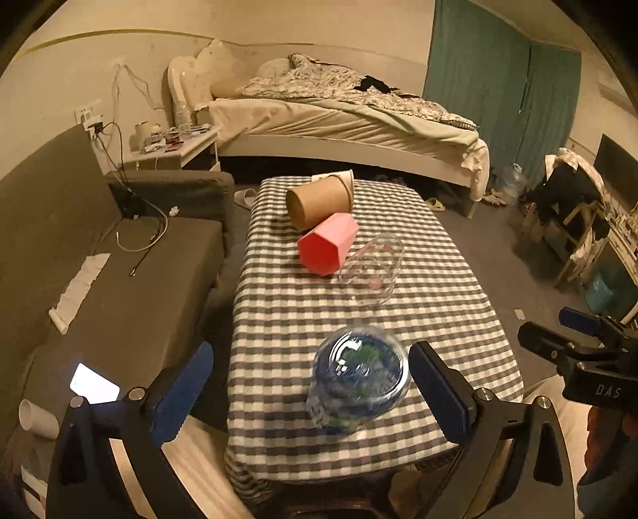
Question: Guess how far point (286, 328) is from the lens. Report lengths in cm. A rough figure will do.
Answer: 29 cm

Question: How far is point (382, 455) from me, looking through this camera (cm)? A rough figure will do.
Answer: 19 cm

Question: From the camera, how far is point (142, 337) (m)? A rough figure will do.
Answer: 0.46 m

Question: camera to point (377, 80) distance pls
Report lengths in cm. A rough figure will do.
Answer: 157 cm

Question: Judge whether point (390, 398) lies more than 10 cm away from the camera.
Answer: yes

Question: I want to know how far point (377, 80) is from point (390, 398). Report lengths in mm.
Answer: 2307 mm

